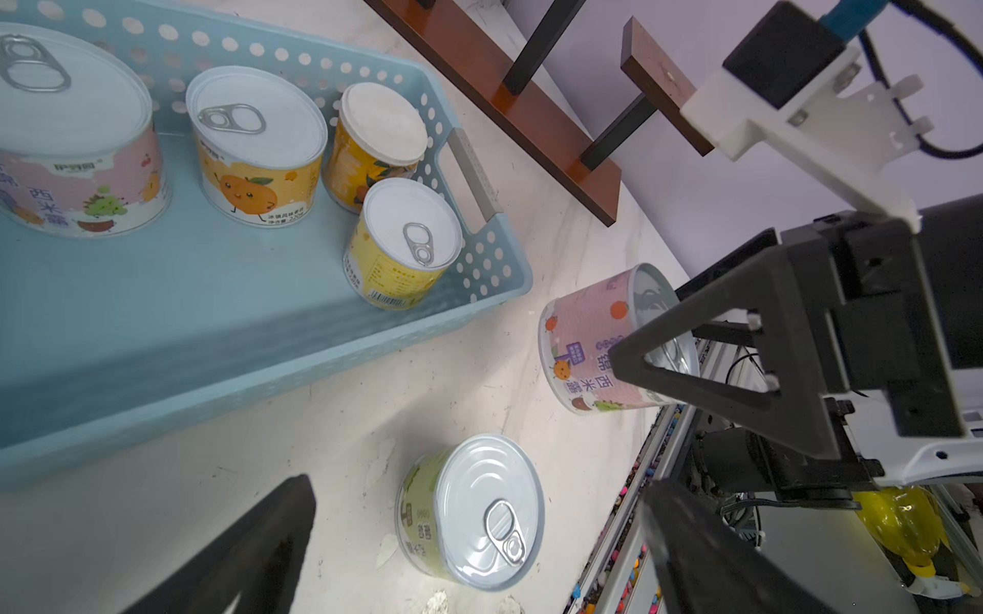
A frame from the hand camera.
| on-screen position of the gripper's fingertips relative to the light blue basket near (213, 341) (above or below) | below |
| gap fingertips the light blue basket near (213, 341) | 201 millimetres |
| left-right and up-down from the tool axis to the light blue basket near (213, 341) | 163 millimetres left, 26 millimetres down |
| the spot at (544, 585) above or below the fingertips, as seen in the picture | below |
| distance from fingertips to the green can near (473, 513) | 115 millimetres |
